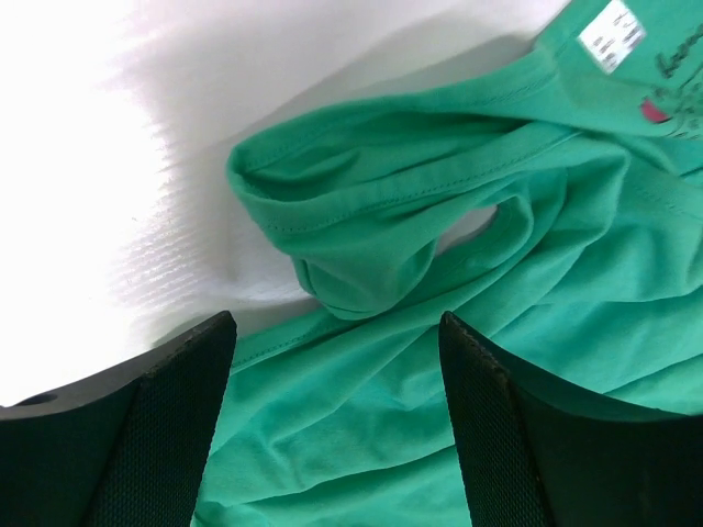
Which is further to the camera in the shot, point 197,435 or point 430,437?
point 430,437

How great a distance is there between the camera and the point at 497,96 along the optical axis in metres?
0.132

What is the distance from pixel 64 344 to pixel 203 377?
0.267ft

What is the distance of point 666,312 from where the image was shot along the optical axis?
188 mm

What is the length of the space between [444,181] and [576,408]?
0.299ft

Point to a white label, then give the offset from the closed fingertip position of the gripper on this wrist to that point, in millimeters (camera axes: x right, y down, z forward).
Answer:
[610,33], offset (91, -94, -9)

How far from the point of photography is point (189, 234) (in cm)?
15.1

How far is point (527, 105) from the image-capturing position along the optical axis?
13.3 centimetres

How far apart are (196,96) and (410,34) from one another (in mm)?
69

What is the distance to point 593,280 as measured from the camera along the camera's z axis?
0.166 meters

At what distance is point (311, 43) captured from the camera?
13.0cm

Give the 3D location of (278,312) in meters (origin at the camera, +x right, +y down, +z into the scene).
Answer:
(-0.029, 0.018, 0.172)

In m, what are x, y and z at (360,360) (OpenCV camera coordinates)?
(0.004, 0.038, 0.174)

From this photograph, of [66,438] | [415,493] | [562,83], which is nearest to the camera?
[66,438]

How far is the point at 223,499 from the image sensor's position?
0.191 m

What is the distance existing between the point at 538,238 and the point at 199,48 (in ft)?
0.427

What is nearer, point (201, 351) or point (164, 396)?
point (164, 396)

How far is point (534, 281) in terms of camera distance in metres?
0.162
